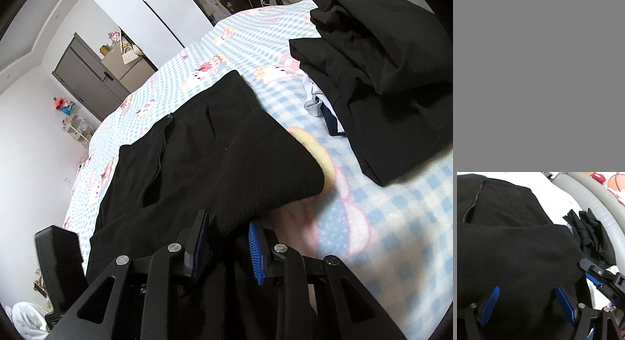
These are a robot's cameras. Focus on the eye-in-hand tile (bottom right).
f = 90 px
### Less than 5 cm between the lens and the jacket seen at <498, 260>?
no

### Estimate the camera's range to the surface at <589, 211>. Roughly is fine. Use a full sentence.
Looking through the camera, the surface at <589, 211> is about 38 cm away.

### Camera-to-surface at <587, 223> range? Roughly is fine. Use a full sentence.
The distance from the camera to the surface at <587, 223> is 34 cm.

### How far away does the surface at <551, 259> sit from the point where this was shot? Roughly is fine. Use a full sentence.
The surface at <551, 259> is at a depth of 15 cm.

### Ranking the surface at <506, 231> and the surface at <562, 258> by distance from the camera, which comes out farther? Use a full sentence.
From the camera's viewpoint, the farther of the surface at <506, 231> and the surface at <562, 258> is the surface at <562, 258>.

